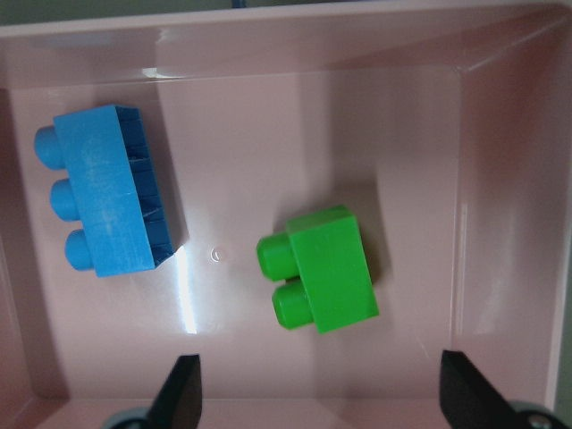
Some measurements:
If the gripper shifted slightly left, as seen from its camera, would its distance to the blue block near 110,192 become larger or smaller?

Smaller.

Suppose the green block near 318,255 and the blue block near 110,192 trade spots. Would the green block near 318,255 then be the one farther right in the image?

No.

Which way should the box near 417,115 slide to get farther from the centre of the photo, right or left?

Right.

